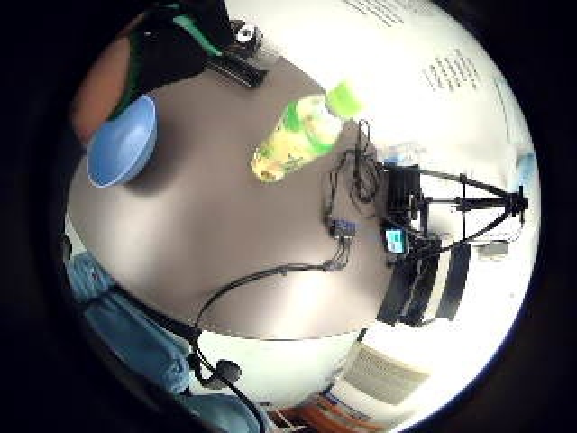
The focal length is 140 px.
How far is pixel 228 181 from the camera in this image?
22.4 cm

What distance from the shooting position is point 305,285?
0.974 ft

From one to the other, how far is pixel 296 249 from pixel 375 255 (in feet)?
1.166

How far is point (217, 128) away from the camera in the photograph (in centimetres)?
21.4

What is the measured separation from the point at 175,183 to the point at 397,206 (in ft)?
2.226

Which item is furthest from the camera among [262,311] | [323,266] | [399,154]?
[399,154]

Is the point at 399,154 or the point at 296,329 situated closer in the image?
the point at 296,329

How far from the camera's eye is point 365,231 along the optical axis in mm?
422

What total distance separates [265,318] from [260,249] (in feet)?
0.523

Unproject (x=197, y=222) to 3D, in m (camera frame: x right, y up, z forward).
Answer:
(-0.157, -0.023, 0.194)

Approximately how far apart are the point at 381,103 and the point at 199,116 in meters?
0.514

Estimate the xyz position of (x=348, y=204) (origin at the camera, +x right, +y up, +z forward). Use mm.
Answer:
(168, 11, 391)

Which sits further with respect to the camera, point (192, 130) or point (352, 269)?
point (352, 269)

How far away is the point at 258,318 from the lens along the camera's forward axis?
0.767ft

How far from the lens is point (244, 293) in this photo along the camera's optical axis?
229 mm

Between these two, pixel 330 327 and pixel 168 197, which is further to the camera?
pixel 330 327

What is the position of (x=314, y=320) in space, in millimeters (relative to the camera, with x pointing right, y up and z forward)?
(60, -306, 302)

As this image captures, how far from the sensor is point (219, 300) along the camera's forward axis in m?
0.202

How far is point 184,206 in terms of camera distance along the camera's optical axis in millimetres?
183

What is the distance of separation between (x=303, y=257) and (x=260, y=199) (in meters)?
0.161

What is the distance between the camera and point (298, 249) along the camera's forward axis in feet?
0.967

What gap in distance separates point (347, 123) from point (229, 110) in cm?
40.4

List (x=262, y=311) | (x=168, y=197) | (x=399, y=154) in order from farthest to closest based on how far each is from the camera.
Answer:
(x=399, y=154) → (x=262, y=311) → (x=168, y=197)
